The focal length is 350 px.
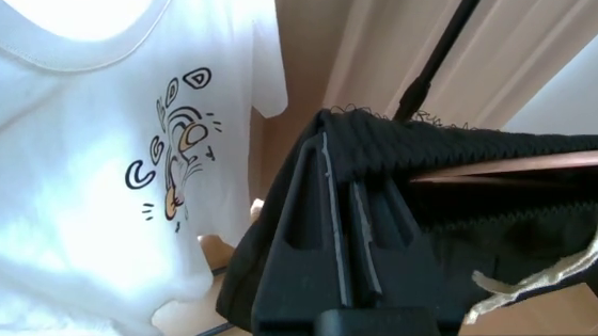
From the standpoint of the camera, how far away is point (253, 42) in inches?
18.46

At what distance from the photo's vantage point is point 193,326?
3.512 ft

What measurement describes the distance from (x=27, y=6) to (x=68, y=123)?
0.276ft

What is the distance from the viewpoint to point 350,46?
2.424ft

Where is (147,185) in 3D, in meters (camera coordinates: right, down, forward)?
(-0.160, 0.018, 0.368)

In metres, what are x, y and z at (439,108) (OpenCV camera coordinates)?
(0.413, -0.177, 0.998)

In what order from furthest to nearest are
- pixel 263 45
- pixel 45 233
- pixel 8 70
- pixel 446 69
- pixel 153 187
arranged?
1. pixel 446 69
2. pixel 263 45
3. pixel 153 187
4. pixel 45 233
5. pixel 8 70

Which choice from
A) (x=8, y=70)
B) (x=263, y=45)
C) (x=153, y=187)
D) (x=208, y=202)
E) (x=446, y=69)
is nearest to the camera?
(x=8, y=70)

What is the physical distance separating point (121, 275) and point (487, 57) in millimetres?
928

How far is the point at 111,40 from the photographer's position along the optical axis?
0.808 ft

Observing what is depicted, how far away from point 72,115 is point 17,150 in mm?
40

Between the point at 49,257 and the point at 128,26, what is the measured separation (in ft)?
0.665

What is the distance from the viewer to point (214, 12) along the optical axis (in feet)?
1.189

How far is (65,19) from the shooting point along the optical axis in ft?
0.693

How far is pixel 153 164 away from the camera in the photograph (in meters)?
0.358

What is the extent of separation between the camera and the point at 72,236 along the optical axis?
0.310 m

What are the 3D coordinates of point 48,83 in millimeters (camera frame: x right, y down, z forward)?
(-160, -54, 221)

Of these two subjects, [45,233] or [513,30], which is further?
[513,30]

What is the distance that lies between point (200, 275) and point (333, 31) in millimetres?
570

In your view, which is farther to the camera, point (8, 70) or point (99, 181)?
point (99, 181)

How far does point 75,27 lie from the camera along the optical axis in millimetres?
218

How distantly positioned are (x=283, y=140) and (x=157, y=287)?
0.523 m

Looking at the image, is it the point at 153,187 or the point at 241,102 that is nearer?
the point at 153,187
